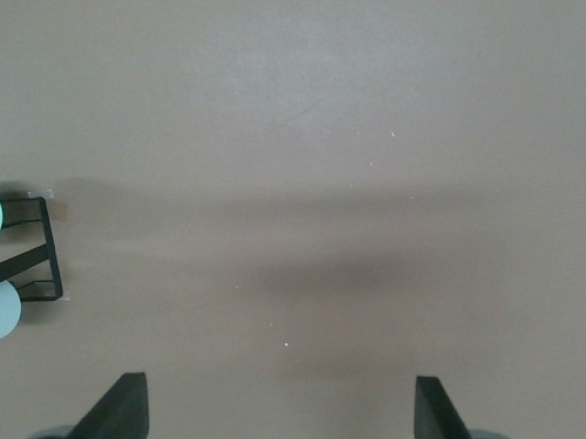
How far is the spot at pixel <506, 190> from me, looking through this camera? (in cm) About 53.6 centimetres from the camera.
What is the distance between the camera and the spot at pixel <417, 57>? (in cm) 50.9 centimetres, roughly.
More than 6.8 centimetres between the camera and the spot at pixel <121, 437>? Yes
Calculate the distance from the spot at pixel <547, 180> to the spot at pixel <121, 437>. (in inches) Around 21.5 inches, point to point.
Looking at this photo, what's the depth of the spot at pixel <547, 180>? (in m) 0.530 metres.
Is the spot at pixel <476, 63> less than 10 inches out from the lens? No
